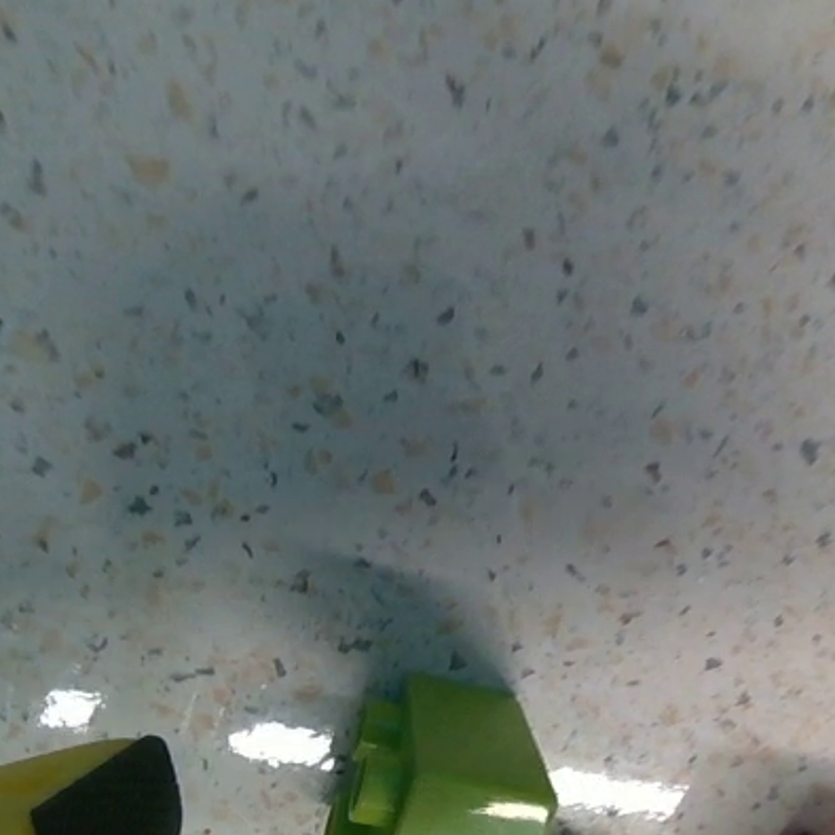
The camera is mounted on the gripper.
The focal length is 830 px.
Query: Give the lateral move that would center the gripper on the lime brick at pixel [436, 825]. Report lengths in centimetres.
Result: 1.4 centimetres left
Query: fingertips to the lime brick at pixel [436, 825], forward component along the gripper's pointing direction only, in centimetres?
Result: 0.5 centimetres
